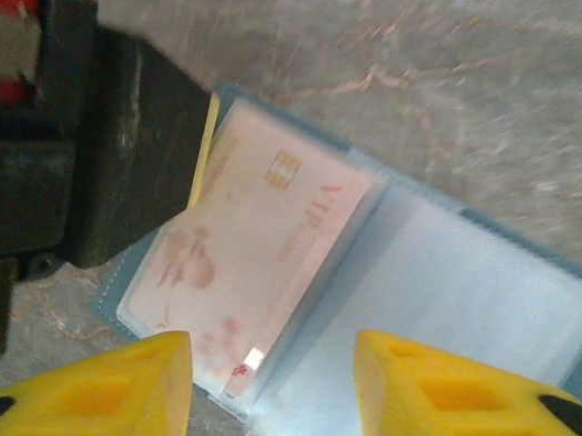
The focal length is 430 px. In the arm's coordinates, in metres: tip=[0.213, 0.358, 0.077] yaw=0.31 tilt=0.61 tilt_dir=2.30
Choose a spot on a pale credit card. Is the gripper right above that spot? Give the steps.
Pale credit card: at (267, 225)
Where the gripper would land: (316, 306)
Offset right in the picture ≈ -0.015 m
Offset up in the picture ≈ 0.027 m
Picture right, in the arm's axes = (cos(yaw), sin(yaw)) = (cos(0.31), sin(0.31)) = (0.952, 0.305)
Picture up, in the arm's axes = (-sin(yaw), cos(yaw)) = (-0.305, 0.952)
Move = offset right * picture right + offset up * picture up = -0.015 * (0.952, 0.305) + 0.027 * (-0.305, 0.952) = (-0.023, 0.021) m
Goal = tip + move = (0.213, 0.358) + (-0.023, 0.021) = (0.190, 0.379) m
Distance to move = sqrt((-0.023)^2 + 0.021^2) = 0.031 m
Lined up (within 0.02 m)? 0.031 >= 0.02, so no
